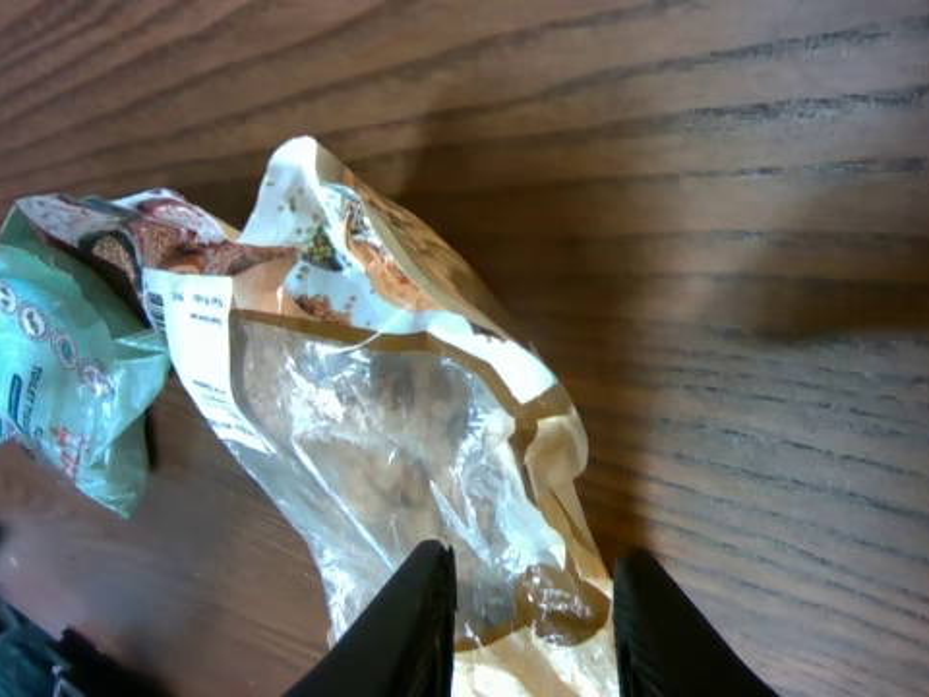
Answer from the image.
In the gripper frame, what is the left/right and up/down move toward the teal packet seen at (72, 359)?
It's 16.4 centimetres to the left and 2.1 centimetres down in the gripper's frame.
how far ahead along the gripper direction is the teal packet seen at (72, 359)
That'd be 11.8 centimetres.
